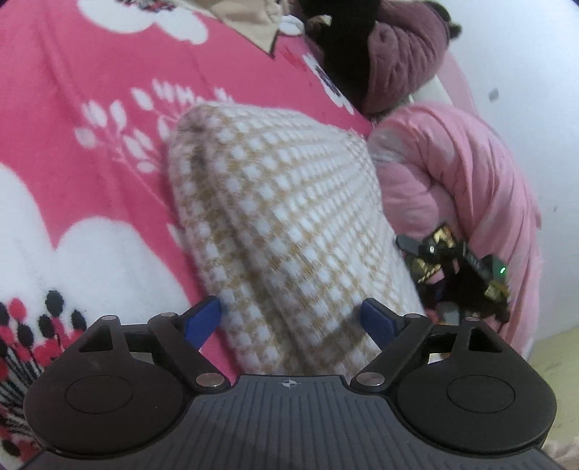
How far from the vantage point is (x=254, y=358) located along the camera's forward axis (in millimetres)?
146

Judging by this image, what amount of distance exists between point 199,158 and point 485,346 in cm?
16.8

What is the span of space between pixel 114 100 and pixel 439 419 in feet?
0.75

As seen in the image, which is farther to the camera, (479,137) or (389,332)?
(479,137)

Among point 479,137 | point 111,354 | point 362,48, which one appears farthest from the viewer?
point 362,48

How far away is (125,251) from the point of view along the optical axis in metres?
0.12

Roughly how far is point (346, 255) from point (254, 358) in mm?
84

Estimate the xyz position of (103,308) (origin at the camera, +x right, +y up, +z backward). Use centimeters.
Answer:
(-9.3, -3.5, -10.6)

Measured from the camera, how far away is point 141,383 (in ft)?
0.18

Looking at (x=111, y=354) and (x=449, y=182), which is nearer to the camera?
(x=111, y=354)

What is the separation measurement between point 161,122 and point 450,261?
11.77 inches

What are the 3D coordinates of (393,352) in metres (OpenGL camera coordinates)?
(0.032, -0.036, -0.075)

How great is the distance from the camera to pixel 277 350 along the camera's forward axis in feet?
0.48

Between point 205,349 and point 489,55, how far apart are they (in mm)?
1745

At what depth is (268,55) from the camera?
0.40 metres

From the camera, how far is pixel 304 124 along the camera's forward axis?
7.94 inches

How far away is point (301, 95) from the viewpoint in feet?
1.47

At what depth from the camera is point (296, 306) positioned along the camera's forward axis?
141mm

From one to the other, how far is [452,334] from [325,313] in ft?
0.24

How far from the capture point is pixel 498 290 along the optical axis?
0.26m

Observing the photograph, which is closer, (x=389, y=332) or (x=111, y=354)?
(x=111, y=354)

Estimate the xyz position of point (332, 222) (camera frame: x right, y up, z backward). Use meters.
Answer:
(0.026, 0.010, -0.169)

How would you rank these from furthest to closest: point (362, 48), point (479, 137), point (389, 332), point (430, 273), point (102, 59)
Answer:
point (362, 48) > point (479, 137) > point (430, 273) > point (102, 59) > point (389, 332)
